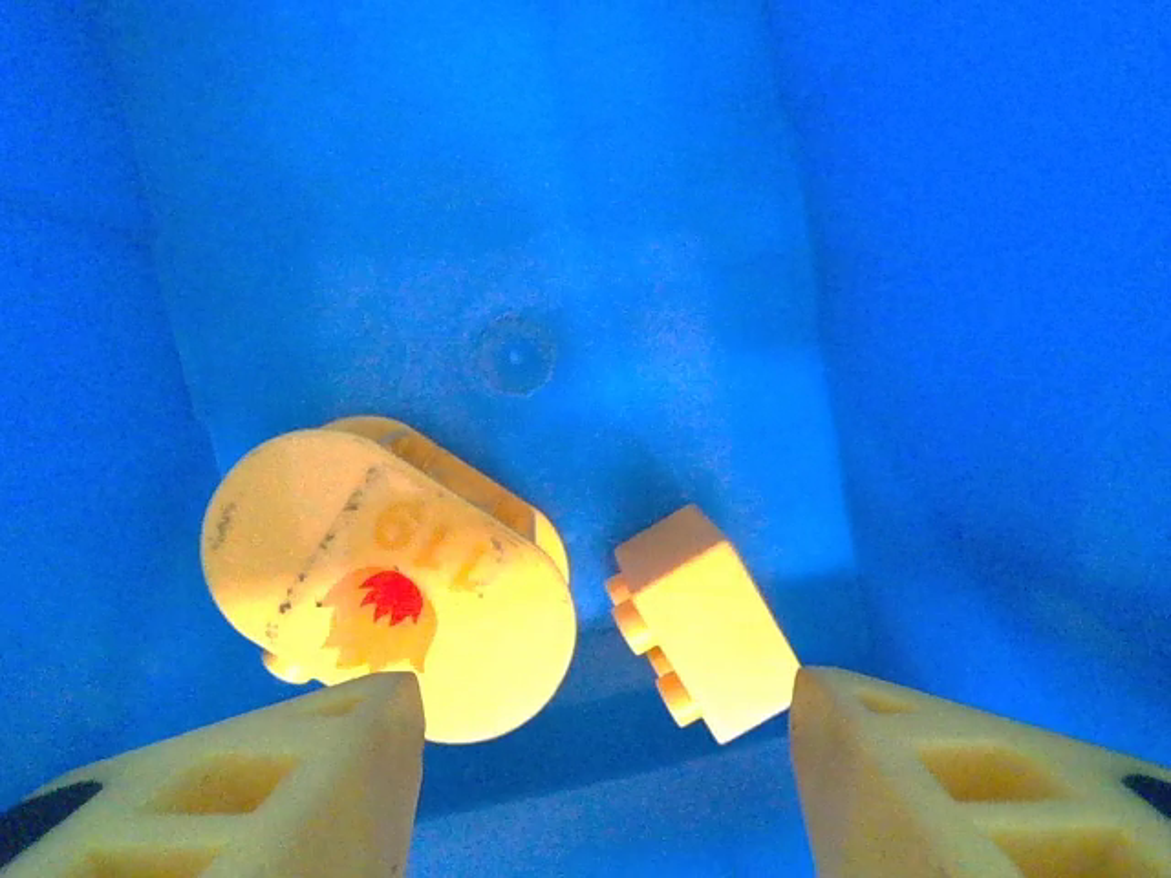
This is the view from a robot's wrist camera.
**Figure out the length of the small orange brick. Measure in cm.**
roughly 4.2 centimetres

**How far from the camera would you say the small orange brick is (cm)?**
roughly 12.4 centimetres

